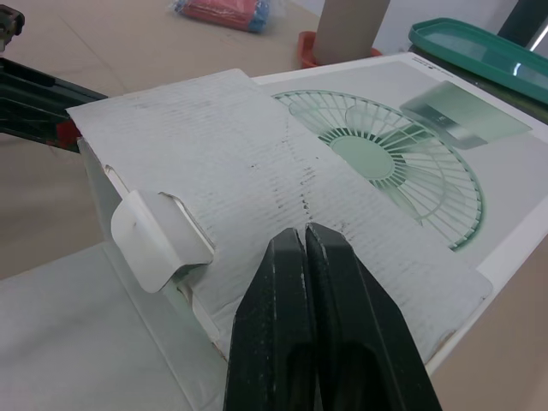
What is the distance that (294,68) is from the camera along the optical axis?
415 millimetres

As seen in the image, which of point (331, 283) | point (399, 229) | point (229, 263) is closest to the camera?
point (331, 283)

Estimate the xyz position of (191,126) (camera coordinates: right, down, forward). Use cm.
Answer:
(-3.4, -3.4, 14.0)

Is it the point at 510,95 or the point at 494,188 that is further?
the point at 510,95

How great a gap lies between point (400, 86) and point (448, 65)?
16.5cm

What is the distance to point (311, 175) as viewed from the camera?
0.431ft

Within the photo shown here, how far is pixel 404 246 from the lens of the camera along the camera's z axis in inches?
4.58

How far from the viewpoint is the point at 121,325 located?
0.528 feet

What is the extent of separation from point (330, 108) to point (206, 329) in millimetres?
132

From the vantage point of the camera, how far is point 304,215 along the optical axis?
0.386 feet

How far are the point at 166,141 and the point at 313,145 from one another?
0.06 m

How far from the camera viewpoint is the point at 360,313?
63mm

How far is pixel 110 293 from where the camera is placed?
0.562 feet

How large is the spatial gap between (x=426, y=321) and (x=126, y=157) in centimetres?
11.3

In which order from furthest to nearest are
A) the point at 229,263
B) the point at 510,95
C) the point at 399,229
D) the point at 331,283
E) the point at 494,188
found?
1. the point at 510,95
2. the point at 494,188
3. the point at 399,229
4. the point at 229,263
5. the point at 331,283

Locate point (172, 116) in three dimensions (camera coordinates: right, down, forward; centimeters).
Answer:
(-4.3, -3.9, 14.2)

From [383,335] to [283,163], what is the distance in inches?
3.37

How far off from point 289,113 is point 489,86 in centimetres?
26.3

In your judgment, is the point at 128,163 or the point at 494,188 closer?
the point at 128,163

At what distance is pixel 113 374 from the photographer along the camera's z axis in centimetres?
14.7

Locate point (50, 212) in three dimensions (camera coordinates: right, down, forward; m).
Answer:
(-0.132, 0.002, 0.198)

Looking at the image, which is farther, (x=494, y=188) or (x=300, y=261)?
(x=494, y=188)

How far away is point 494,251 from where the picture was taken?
12.6 cm
